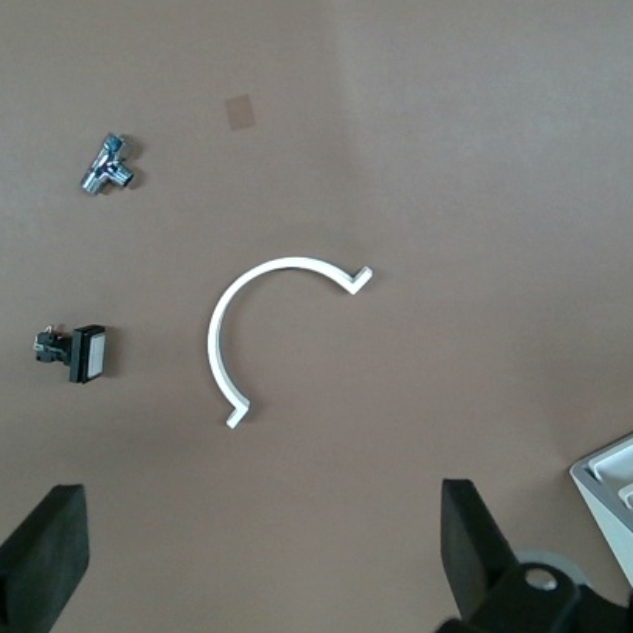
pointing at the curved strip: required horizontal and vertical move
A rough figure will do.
5 centimetres to the right and 1 centimetre up in the end effector's frame.
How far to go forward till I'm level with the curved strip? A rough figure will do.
Roughly 39 centimetres.
